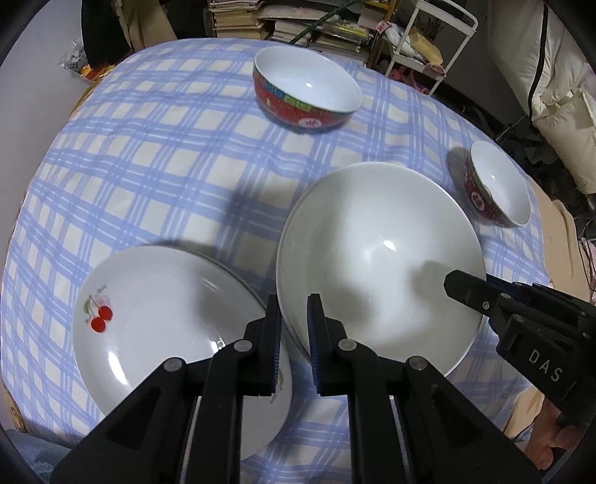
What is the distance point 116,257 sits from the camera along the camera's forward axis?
132 millimetres

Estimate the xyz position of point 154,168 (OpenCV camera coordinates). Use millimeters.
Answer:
(-138, -73, 187)

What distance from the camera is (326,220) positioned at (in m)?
0.143

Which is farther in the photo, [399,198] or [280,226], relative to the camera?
[280,226]

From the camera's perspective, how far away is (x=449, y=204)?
0.422 feet

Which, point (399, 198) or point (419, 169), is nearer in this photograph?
point (399, 198)

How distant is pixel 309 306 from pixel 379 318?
0.247 ft

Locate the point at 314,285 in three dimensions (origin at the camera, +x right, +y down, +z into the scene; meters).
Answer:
(0.012, 0.028, 0.146)

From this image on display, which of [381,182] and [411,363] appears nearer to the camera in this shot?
[411,363]

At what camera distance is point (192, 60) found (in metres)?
0.238

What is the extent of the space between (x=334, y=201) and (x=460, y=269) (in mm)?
103

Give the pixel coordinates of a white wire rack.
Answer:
[440, 37]

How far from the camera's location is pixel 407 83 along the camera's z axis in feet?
2.472

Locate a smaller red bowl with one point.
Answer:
[495, 185]

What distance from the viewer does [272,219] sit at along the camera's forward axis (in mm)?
187

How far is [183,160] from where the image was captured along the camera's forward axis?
19.1cm

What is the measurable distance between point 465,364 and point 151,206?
0.357m

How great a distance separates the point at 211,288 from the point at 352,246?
10.2 centimetres

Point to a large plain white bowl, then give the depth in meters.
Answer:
(376, 256), 0.165 meters

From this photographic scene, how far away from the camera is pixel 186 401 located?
55 millimetres
